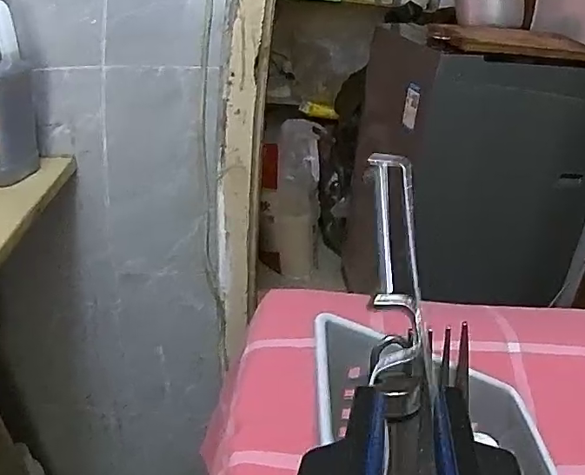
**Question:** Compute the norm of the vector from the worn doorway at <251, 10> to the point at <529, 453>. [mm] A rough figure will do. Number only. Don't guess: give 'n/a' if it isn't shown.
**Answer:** 604

